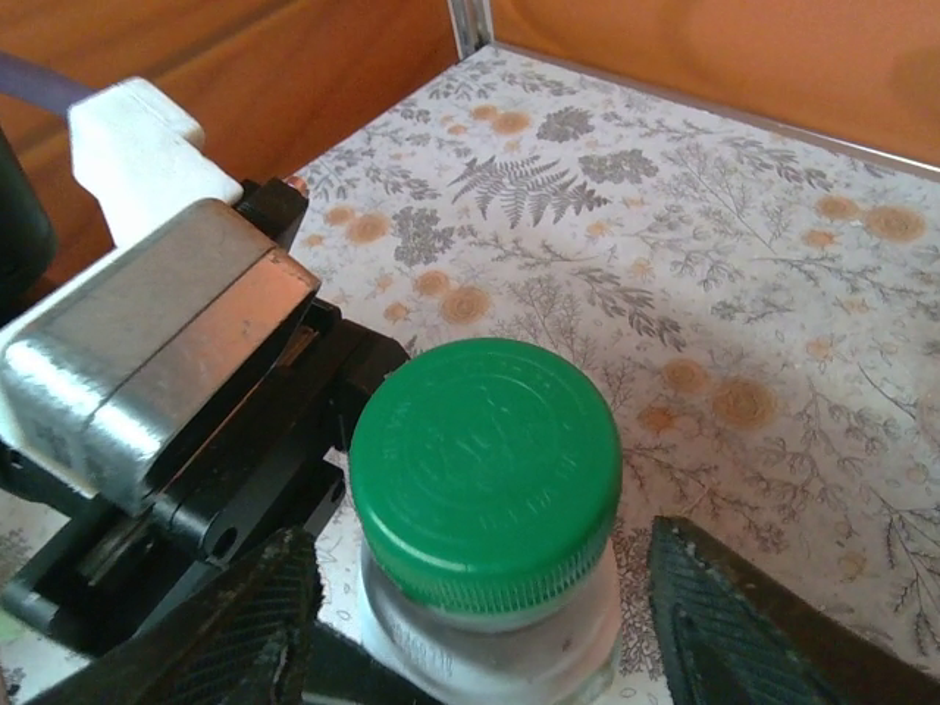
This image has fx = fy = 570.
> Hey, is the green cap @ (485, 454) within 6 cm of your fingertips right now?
yes
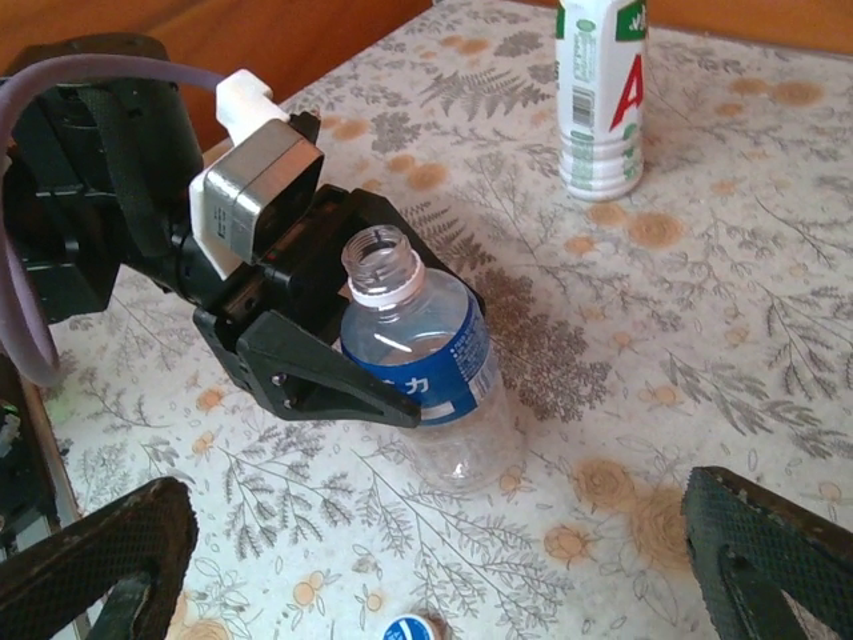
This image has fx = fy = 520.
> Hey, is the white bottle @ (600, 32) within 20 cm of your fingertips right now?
no
